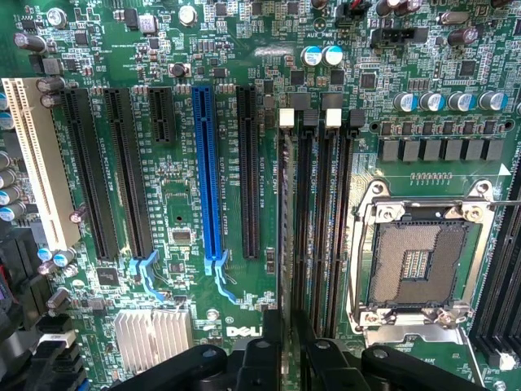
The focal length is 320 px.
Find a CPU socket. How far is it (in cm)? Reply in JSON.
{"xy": [417, 260], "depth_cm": 18.5}
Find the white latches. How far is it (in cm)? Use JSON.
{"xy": [286, 117], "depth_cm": 14.0}
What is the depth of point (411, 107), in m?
0.15
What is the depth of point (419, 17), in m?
0.14
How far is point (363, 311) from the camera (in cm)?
19.4
